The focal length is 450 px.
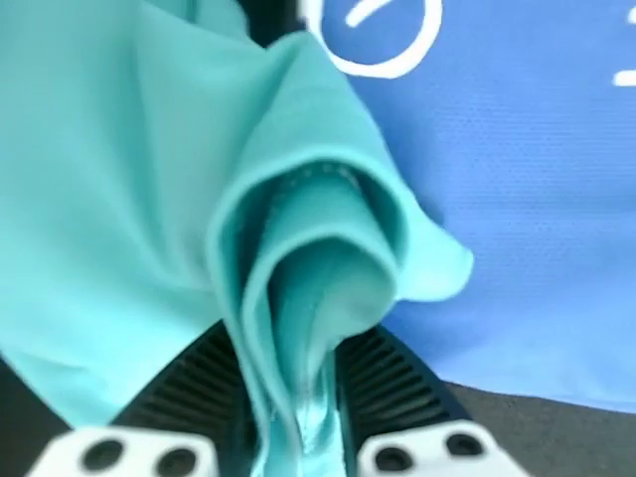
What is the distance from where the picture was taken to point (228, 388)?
9.4cm

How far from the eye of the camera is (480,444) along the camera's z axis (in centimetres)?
7.8

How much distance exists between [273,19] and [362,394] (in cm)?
10.4

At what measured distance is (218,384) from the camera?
9.4 centimetres

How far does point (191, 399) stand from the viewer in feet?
0.29

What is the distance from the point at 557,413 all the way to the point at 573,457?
2.7 cm

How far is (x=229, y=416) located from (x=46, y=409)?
0.14m

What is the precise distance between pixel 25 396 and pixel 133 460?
0.489 feet

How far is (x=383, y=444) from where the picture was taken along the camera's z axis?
0.08m

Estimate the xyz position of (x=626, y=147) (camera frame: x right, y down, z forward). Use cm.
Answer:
(8.5, -2.3, 12.3)

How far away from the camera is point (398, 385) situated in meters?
0.09

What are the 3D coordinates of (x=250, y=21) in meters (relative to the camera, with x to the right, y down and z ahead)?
(-0.018, -0.061, 0.131)

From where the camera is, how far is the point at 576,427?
0.19m

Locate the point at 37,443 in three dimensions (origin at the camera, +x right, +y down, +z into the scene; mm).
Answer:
(-120, 92, 196)

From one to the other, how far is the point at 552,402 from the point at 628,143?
111 millimetres

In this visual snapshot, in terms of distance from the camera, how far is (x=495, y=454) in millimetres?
77

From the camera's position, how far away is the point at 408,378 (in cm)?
9.4
